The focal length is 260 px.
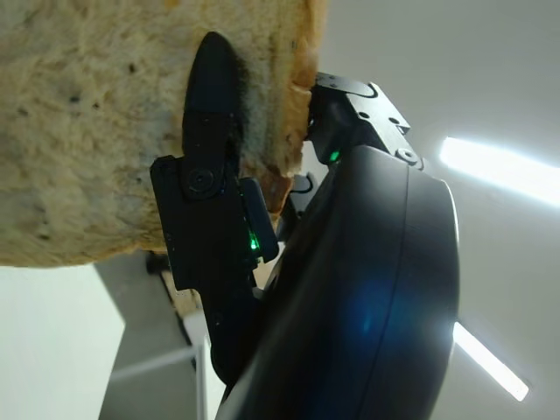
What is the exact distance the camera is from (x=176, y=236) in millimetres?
74

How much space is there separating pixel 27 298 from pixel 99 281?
0.660ft

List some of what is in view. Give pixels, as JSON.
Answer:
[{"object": "bread", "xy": [88, 132]}]

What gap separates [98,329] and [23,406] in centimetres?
21.0

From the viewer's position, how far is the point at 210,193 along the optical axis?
0.075m

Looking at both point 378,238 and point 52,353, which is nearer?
point 378,238

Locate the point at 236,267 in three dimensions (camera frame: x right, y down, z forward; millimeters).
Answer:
(-10, 17, 74)

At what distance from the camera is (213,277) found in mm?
73

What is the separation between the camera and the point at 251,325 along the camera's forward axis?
0.071 meters

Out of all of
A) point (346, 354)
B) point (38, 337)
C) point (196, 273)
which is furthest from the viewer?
point (38, 337)

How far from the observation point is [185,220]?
2.93 inches

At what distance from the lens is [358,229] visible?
60 mm

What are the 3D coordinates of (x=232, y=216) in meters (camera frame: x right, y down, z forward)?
(-0.012, 0.003, 0.075)

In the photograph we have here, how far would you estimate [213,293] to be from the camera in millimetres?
72

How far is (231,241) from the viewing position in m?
0.074

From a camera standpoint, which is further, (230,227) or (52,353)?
(52,353)

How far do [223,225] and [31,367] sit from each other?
1.502ft

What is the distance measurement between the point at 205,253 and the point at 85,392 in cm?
54.2
